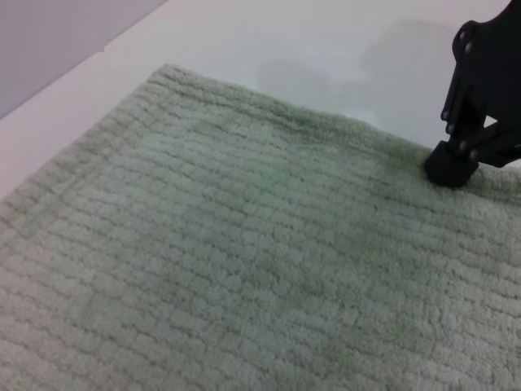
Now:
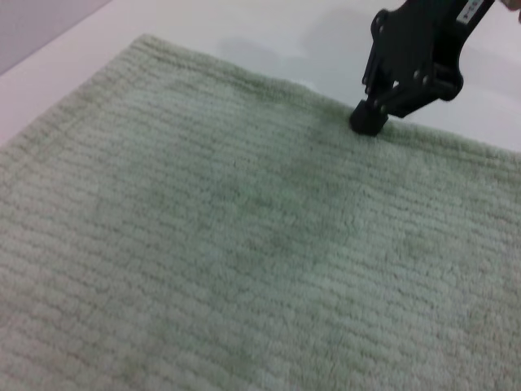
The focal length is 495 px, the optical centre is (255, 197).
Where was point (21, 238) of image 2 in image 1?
out of view
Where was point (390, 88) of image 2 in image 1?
[482, 126]
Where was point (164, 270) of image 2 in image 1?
out of view
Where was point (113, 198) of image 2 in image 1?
[112, 288]
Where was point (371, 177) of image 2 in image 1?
[462, 250]
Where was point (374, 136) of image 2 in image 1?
[460, 189]
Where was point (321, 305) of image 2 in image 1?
out of view
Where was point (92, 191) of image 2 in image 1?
[86, 278]
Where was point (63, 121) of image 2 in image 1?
[58, 182]
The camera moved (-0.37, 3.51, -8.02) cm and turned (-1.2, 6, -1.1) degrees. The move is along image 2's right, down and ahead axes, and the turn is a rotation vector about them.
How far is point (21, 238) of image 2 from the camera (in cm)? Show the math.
Match in image 1: out of view, so can't triangulate
Depth ≈ 27.8 cm
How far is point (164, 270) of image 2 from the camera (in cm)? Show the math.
Match in image 1: out of view, so can't triangulate
Depth ≈ 27.1 cm
